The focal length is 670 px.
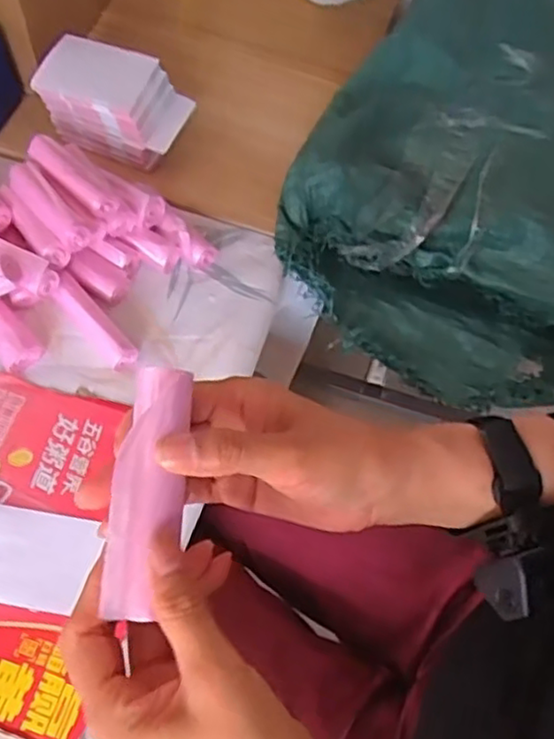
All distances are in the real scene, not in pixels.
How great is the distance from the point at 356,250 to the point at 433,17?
33.6cm

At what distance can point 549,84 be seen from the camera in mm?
793

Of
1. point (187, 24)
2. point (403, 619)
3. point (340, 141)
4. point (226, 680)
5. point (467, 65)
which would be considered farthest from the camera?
point (187, 24)

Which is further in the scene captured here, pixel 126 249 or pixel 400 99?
pixel 400 99

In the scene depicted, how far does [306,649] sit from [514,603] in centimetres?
25.2

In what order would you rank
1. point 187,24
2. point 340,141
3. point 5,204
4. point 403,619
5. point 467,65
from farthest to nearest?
point 187,24 > point 467,65 > point 340,141 > point 5,204 > point 403,619

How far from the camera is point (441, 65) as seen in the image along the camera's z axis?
82.5 centimetres

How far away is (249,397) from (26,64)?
2.042ft

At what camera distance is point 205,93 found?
2.754 ft

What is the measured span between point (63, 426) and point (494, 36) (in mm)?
681

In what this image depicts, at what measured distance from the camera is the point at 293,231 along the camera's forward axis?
0.73 meters

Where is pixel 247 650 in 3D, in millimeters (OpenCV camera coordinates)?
(-23, 219, 513)

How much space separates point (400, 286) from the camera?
75.3 cm

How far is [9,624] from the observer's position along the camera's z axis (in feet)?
1.71

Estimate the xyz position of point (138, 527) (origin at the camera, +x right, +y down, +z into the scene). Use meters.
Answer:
(-0.062, 0.070, 0.294)

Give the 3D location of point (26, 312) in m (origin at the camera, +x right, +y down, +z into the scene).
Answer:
(-0.254, -0.057, 0.669)

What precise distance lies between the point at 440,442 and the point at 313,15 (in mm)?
707

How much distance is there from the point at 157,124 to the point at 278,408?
0.51m

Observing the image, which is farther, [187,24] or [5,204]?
[187,24]

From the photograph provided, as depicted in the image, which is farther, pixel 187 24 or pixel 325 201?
pixel 187 24

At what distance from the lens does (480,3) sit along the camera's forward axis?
85.1 cm

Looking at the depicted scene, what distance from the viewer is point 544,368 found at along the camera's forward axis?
72.4 centimetres

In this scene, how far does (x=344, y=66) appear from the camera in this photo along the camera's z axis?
0.89m
